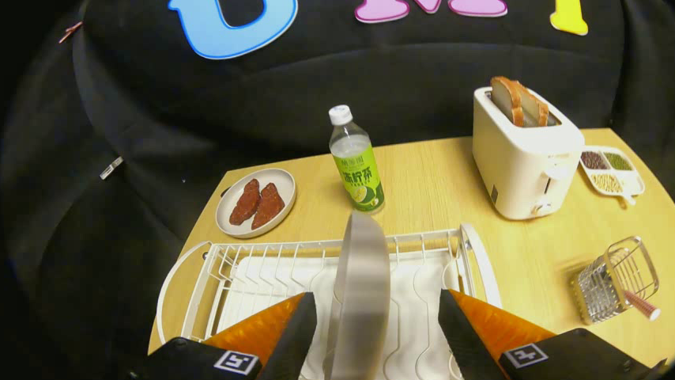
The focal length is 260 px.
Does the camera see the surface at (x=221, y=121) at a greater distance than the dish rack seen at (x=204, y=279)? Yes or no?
yes
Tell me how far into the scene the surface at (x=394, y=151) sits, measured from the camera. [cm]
57.0 centimeters from the camera.
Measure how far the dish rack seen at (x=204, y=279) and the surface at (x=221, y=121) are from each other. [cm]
~43.6 centimeters
